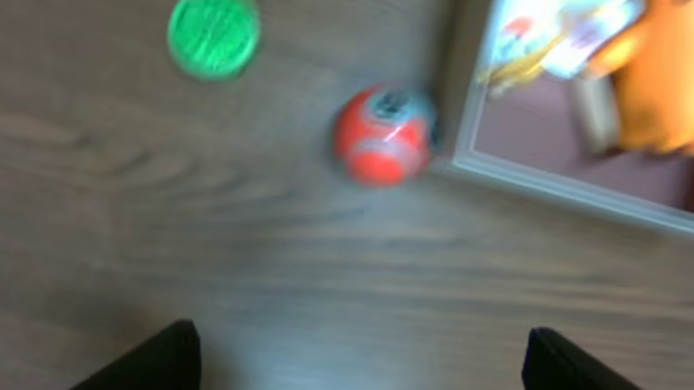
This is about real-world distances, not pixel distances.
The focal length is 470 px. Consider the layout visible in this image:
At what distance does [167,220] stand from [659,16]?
330mm

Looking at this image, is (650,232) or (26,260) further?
(650,232)

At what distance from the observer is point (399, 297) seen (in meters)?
0.31

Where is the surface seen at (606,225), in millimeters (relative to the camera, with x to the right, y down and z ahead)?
(182, 21, 317)

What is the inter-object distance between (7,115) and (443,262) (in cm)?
29.2

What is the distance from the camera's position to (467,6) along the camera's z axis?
287 mm

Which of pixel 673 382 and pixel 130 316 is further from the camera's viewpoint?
pixel 673 382

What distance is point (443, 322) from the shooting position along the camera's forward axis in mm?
314

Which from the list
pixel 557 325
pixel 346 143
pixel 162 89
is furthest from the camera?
pixel 557 325

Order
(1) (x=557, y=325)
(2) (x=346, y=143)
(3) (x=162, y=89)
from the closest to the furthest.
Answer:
(2) (x=346, y=143) < (3) (x=162, y=89) < (1) (x=557, y=325)

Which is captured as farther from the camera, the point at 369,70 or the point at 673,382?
the point at 673,382

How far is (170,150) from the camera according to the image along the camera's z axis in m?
0.30

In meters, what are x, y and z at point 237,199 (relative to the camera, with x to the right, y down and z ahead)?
(-0.070, 0.003, 0.303)

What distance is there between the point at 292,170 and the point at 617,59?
0.722 ft

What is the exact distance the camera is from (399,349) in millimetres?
314

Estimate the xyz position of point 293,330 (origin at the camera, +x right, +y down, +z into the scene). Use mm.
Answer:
(-35, 89, 309)

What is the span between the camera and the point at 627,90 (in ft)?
0.94

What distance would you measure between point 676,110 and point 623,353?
17.4cm

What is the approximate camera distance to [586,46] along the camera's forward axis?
298mm

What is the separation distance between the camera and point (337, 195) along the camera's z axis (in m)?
0.31

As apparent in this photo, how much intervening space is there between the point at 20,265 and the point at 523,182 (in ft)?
1.00

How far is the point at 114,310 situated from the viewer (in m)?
0.30

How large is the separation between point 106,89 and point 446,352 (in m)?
0.28
